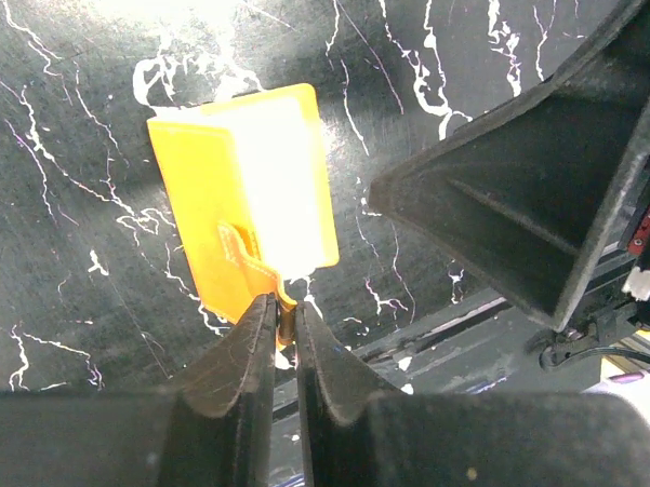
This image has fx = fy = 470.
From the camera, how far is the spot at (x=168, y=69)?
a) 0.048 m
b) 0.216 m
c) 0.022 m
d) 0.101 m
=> b
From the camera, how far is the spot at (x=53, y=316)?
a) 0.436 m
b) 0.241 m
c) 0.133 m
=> b
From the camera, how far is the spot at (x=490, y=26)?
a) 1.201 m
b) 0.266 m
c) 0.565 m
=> b
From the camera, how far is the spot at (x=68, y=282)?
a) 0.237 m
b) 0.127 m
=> a
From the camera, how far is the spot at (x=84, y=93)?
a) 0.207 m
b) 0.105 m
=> a
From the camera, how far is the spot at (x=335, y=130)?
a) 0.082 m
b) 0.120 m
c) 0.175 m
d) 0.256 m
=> d
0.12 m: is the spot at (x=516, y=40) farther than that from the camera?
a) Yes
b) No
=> a
